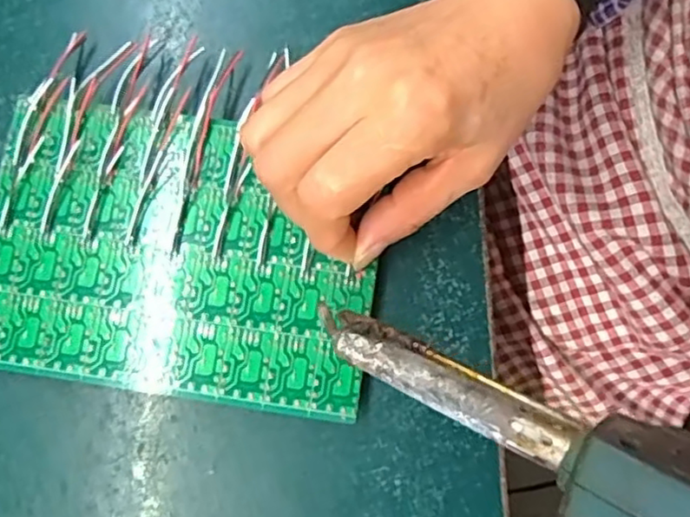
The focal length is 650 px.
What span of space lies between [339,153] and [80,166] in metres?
0.128

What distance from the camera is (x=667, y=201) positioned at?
0.324 m

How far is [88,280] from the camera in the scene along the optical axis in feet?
0.891

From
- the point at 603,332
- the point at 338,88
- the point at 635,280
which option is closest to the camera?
the point at 338,88

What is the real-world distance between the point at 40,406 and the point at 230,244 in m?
0.105

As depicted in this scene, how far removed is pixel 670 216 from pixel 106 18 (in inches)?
11.48

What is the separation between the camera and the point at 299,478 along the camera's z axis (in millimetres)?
266

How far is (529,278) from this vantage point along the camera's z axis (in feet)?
1.231

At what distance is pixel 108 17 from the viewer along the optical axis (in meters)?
0.308

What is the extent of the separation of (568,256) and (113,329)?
24.3 cm

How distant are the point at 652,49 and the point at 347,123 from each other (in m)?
0.180

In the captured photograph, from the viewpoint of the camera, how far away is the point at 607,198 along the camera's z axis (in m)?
0.328

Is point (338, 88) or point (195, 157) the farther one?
point (195, 157)

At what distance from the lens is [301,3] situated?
0.310m

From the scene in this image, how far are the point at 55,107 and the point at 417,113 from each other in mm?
170

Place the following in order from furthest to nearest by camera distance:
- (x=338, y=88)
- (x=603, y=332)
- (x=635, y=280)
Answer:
(x=603, y=332) → (x=635, y=280) → (x=338, y=88)

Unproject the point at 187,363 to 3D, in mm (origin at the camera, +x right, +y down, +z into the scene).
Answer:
(-64, 43, 263)

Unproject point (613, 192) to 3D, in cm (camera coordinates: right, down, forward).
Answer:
(13.4, -3.3, 32.6)

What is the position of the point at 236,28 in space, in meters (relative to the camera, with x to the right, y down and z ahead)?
(-0.051, -0.108, 0.305)

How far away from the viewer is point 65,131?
11.20 inches

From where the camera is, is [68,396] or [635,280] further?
[635,280]

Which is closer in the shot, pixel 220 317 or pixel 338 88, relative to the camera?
pixel 338 88

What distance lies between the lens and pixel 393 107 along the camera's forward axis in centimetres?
20.9
